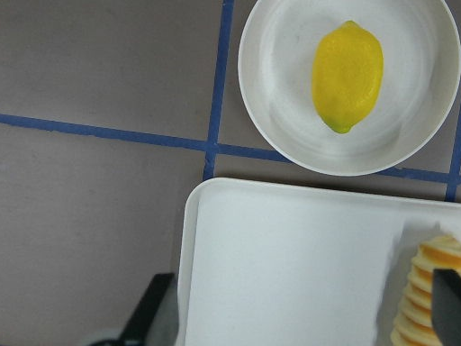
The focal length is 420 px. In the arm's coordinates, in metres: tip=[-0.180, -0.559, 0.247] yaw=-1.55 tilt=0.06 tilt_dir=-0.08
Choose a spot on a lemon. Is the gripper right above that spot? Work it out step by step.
Lemon: at (348, 64)
Spot straight below the gripper: (282, 176)
Gap right in the picture ≈ 0.052 m
Gap up in the picture ≈ 0.100 m
Picture right, in the arm's axes = (cos(yaw), sin(yaw)) = (cos(-1.55), sin(-1.55)) = (0.021, -1.000)
Picture up, in the arm's axes = (-sin(yaw), cos(yaw)) = (1.000, 0.021)
Move = gap right × picture right + gap up × picture up = 0.052 × (0.021, -1.000) + 0.100 × (1.000, 0.021) = (0.101, -0.050) m
New position = tip + move = (-0.180, -0.559) + (0.101, -0.050) = (-0.079, -0.609) m
Distance to move = √(0.101² + (-0.050)²) = 0.113 m
Lined up (within 0.02 m)? 0.113 ≥ 0.02, so no
